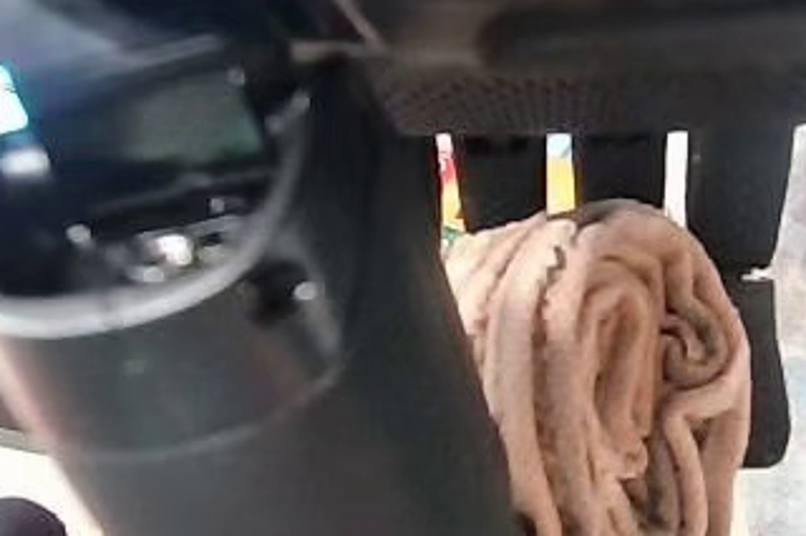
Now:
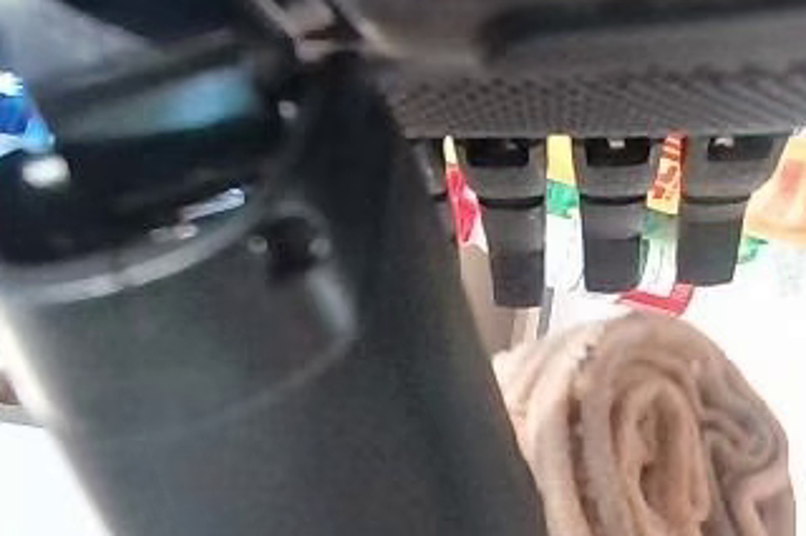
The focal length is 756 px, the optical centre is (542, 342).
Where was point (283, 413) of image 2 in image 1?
on the gripper
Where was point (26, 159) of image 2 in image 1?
on the gripper
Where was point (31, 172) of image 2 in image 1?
on the gripper
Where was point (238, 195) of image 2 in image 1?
moved
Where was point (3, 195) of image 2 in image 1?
on the gripper
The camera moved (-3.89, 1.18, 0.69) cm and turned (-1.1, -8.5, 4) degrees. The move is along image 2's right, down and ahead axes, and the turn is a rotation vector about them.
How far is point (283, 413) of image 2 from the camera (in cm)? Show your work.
Same point in image 1: it moves with the camera, so can't triangulate
Estimated depth ≈ 6.5 cm
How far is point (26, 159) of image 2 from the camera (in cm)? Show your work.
Same point in image 1: it moves with the camera, so can't triangulate
Estimated depth ≈ 6.2 cm
